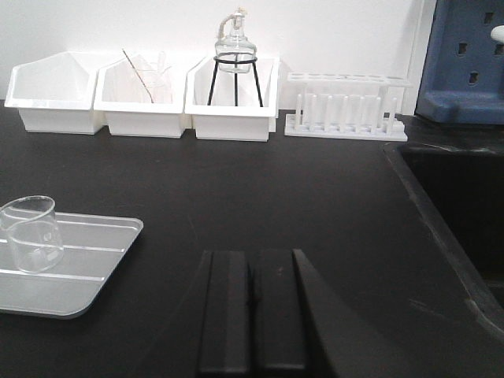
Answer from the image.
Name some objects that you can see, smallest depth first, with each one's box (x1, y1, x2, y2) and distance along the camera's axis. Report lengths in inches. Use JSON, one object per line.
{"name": "clear glass beaker", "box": [0, 195, 64, 273], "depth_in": 14.4}
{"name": "gray metal tray", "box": [0, 213, 143, 318], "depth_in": 15.9}
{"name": "white plastic bin", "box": [94, 52, 203, 138], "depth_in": 26.2}
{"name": "white plastic bin", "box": [185, 56, 280, 141], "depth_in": 26.4}
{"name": "black sink", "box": [386, 144, 504, 329], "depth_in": 26.9}
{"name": "clear glass flask", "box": [215, 8, 257, 73], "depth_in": 27.5}
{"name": "white test tube rack", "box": [285, 72, 411, 141], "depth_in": 28.4}
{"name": "clear glass beaker", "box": [137, 69, 172, 103], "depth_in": 31.0}
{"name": "white plastic bin", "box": [5, 52, 121, 134], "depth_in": 31.3}

